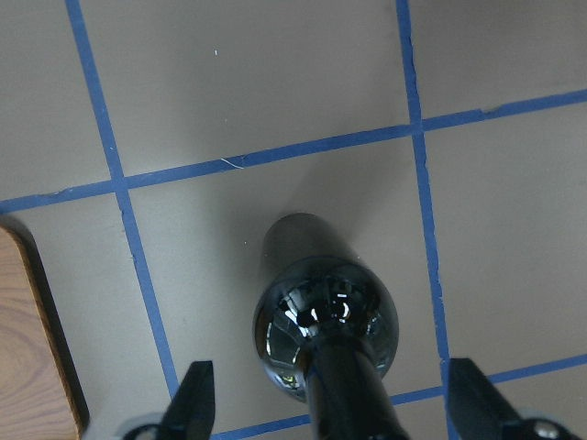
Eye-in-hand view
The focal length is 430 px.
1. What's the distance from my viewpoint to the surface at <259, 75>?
32.6 centimeters
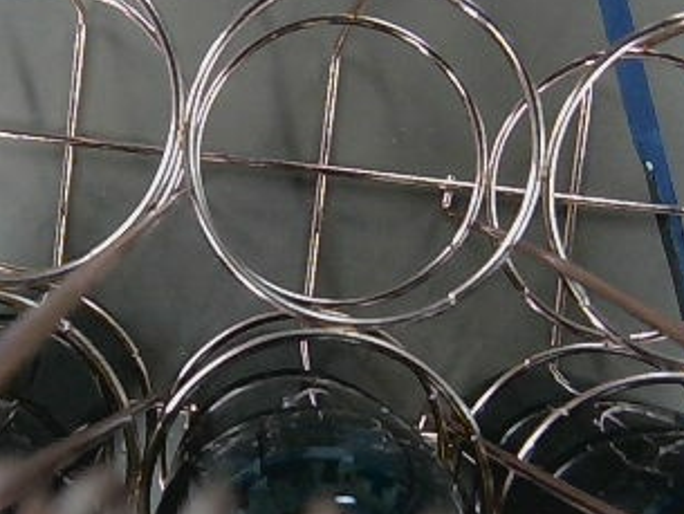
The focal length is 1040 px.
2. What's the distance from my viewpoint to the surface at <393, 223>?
36.0 centimeters
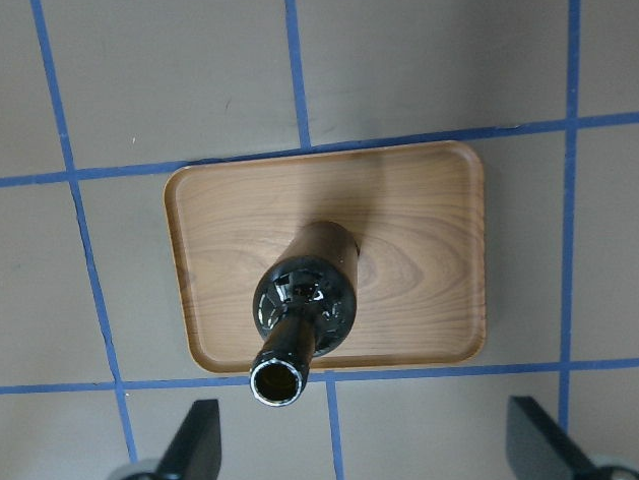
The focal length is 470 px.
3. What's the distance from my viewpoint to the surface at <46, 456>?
57.1 centimeters
